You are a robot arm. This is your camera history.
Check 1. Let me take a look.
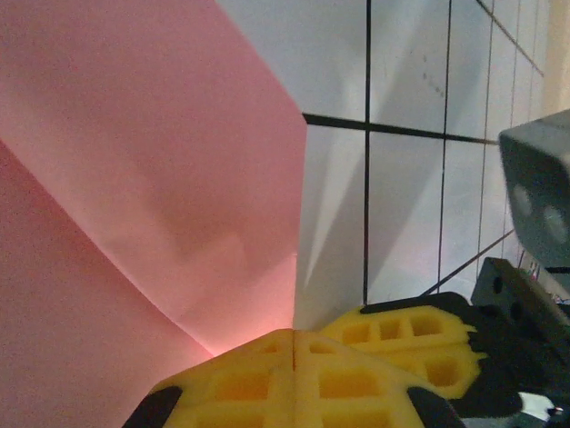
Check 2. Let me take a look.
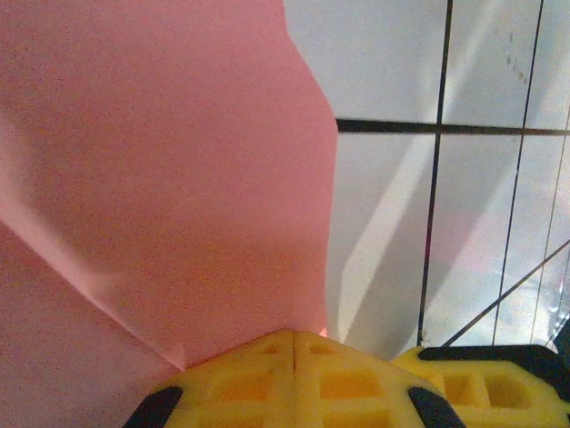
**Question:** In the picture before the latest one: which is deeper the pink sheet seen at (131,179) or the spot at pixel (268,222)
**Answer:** the spot at pixel (268,222)

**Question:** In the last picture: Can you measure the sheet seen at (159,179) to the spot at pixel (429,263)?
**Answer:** roughly 4.6 inches

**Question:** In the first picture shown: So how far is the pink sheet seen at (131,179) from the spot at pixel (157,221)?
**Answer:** roughly 0.5 inches

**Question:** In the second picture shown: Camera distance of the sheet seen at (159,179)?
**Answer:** roughly 2.6 inches

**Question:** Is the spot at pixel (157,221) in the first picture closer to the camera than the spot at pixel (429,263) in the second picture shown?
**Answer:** yes

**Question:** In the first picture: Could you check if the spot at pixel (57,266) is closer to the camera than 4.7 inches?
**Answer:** yes

